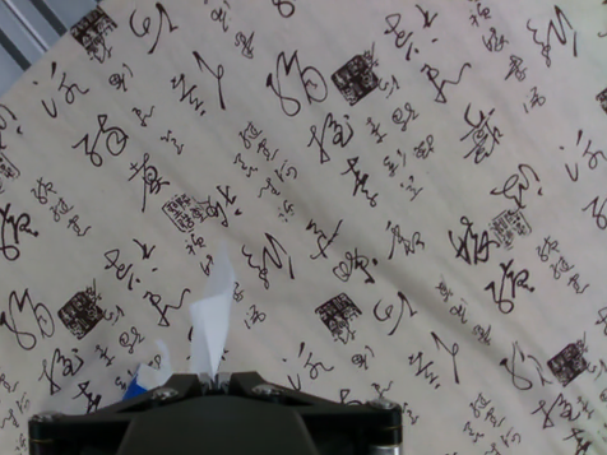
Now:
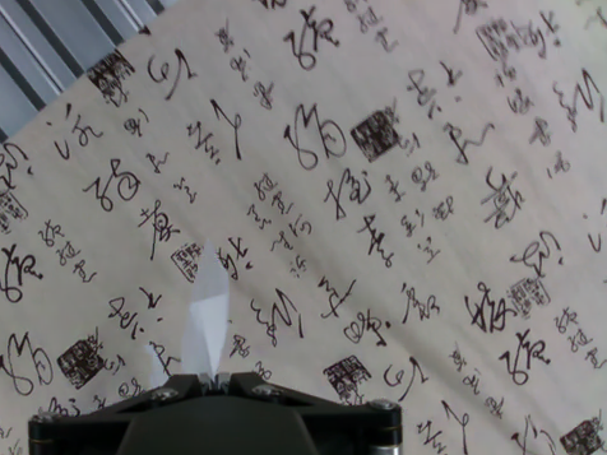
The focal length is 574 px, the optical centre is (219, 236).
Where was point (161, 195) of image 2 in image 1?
[149, 148]
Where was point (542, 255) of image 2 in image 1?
[522, 187]
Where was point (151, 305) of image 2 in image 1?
[145, 255]
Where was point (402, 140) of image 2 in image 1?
[381, 83]
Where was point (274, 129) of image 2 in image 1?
[257, 78]
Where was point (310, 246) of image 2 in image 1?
[296, 190]
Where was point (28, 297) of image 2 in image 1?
[25, 255]
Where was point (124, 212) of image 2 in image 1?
[113, 166]
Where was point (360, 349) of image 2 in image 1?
[349, 287]
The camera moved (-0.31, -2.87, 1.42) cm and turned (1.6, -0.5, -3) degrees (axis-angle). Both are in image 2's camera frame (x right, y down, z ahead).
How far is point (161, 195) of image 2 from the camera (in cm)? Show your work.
Match in image 1: (149, 148)
Lens distortion: small
Corrected for the turn = (149, 148) rotated by (-1.6, 0.5, 3) degrees = (159, 161)
Parallax in y = 161 − 195 = -34 px
Pixels from centre = 161 − 236 = -75 px
Depth = (focal length × move down − pixels from centre × move ahead) ÷ parallax = (574 × (-2.87) − (-75) × 1.42) ÷ (-34) = (-1647.38 − (-106.5)) ÷ (-34) = -1540.88 ÷ (-34) = 45.3 cm
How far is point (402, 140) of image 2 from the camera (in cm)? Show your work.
Match in image 1: (381, 83)
Lens distortion: small
Corrected for the turn = (381, 83) rotated by (-1.6, 0.5, 3) degrees = (393, 108)
Parallax in y = 108 − 140 = -32 px
Pixels from centre = 108 − 236 = -128 px
Depth = (focal length × move down − pixels from centre × move ahead) ÷ parallax = (574 × (-2.87) − (-128) × 1.42) ÷ (-32) = (-1647.38 − (-181.76)) ÷ (-32) = -1465.62 ÷ (-32) = 45.8 cm
